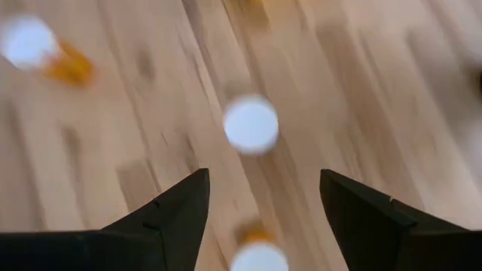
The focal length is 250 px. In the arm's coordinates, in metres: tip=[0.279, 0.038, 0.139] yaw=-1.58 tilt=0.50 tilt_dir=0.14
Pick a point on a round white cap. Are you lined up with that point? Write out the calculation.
Round white cap: at (28, 42)
Where the gripper would land: (268, 173)
Offset right in the image ~ -0.218 m
Offset up in the image ~ 0.119 m
Image right, in the arm's axes = (cos(yaw), sin(yaw)) = (cos(-1.58), sin(-1.58)) = (-0.009, -1.000)
Image up, in the arm's axes = (-sin(yaw), cos(yaw)) = (1.000, -0.009)
Move = offset right * image right + offset up * image up = -0.218 * (-0.009, -1.000) + 0.119 * (1.000, -0.009) = (0.121, 0.217) m
Goal = tip + move = (0.279, 0.038) + (0.121, 0.217) = (0.400, 0.255) m
Length of the move = sqrt(0.121**2 + 0.217**2) = 0.248 m
Lined up (within 0.02 m)? 0.248 >= 0.02, so no
